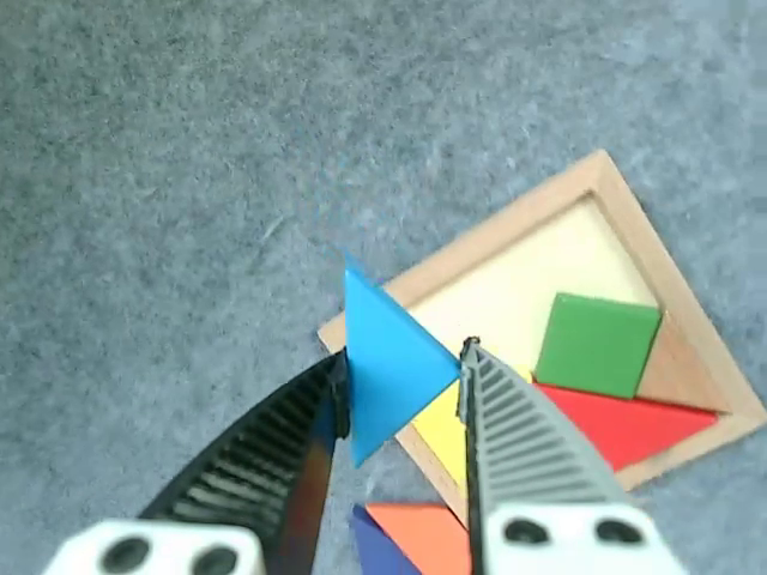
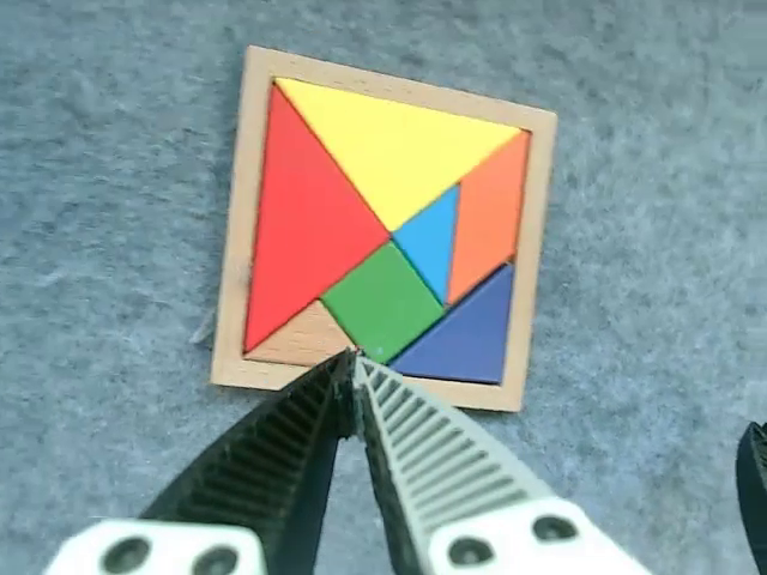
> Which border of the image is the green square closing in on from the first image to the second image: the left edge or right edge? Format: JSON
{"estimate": "left edge"}
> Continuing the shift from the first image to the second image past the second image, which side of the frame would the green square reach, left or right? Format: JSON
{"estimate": "left"}
